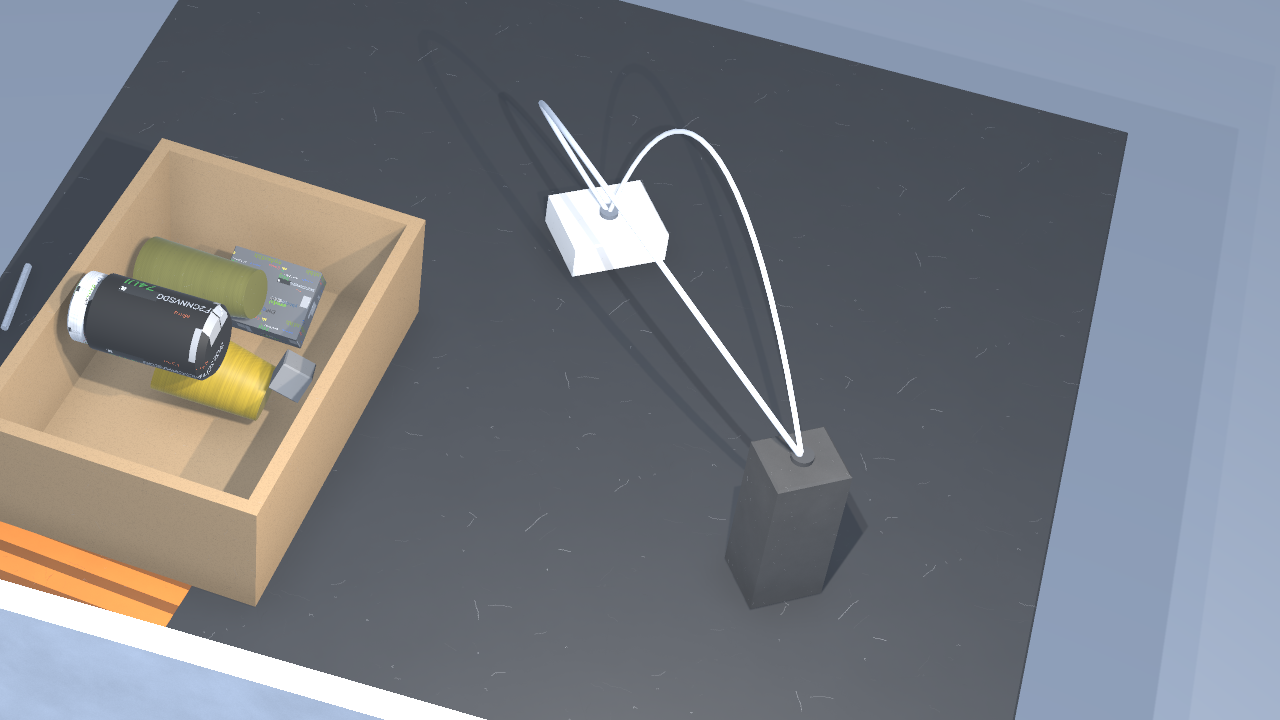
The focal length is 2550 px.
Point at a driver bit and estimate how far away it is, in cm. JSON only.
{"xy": [16, 297], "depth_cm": 235.1}
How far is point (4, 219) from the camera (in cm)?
331.0
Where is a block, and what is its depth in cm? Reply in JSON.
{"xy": [292, 376], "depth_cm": 221.8}
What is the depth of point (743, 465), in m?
2.324
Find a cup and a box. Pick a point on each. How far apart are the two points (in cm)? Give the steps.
Cup: at (202, 276), depth ≈ 230.3 cm
Box: at (282, 298), depth ≈ 233.9 cm
Offset across the image ≈ 7.0 cm
Depth offset = 233.9 - 230.3 = 3.6 cm
Straight-line distance = √(offset across the image² + depth offset²) = √(7.0² + 3.6²) = 7.9 cm
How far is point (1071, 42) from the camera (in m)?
3.830
